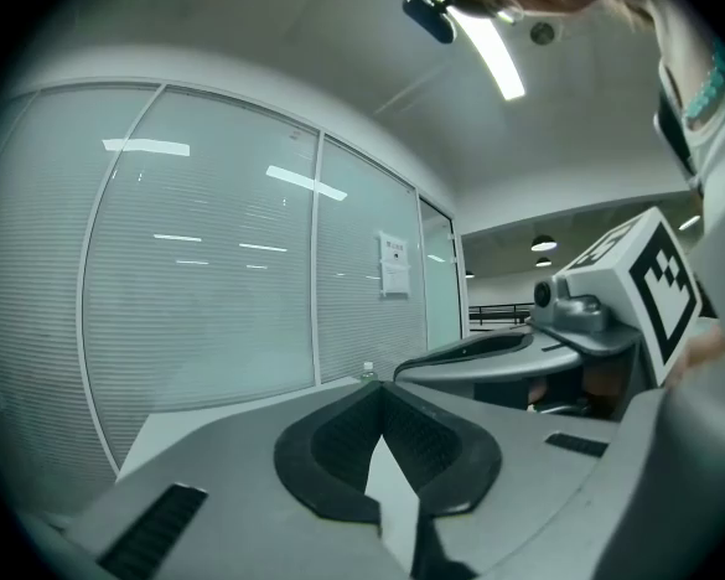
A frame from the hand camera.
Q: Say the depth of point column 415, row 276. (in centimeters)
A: 160.1
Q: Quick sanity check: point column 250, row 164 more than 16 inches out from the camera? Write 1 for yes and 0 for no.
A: 1
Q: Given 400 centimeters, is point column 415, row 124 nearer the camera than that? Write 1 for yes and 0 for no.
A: 1
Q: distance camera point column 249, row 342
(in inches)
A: 29.9
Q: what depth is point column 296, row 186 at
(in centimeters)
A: 97.8
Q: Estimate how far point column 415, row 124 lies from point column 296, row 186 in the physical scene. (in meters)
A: 2.007
